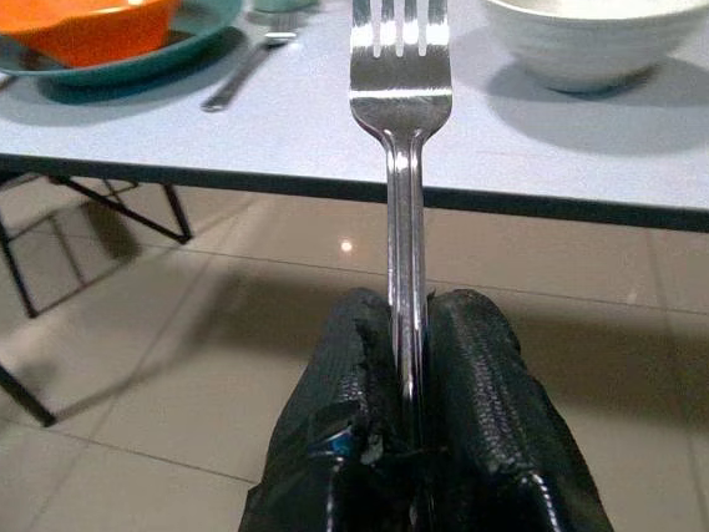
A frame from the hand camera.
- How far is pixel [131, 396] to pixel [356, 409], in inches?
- 41.3 in
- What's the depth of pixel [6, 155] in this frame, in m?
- 0.369 m
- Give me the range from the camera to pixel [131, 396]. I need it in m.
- 0.986 m
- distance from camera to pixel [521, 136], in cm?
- 29.9 cm
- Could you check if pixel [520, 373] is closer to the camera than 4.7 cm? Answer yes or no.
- no
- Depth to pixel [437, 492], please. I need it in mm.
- 67 mm
